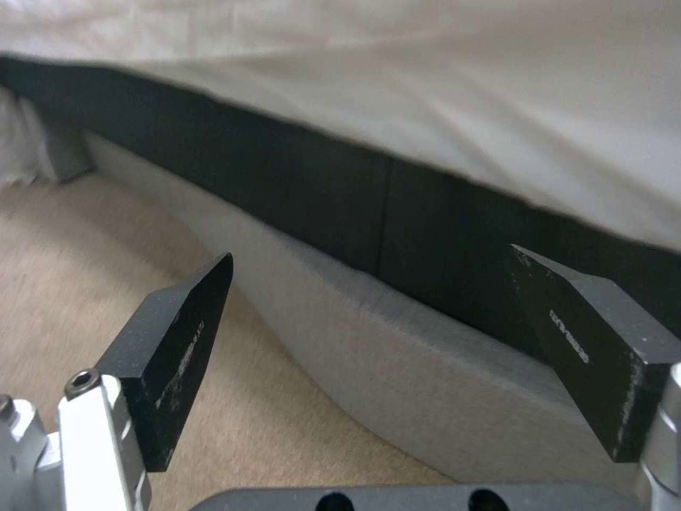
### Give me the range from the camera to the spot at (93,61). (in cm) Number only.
49.8

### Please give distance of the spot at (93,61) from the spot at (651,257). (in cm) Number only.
66.6

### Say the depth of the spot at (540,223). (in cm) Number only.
26.1

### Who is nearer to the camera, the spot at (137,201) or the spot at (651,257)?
spot at (651,257)

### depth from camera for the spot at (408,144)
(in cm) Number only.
26.7

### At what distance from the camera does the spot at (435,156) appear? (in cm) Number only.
25.9

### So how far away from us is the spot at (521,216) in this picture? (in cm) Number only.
26.7

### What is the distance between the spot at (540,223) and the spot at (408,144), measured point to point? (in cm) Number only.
11.0

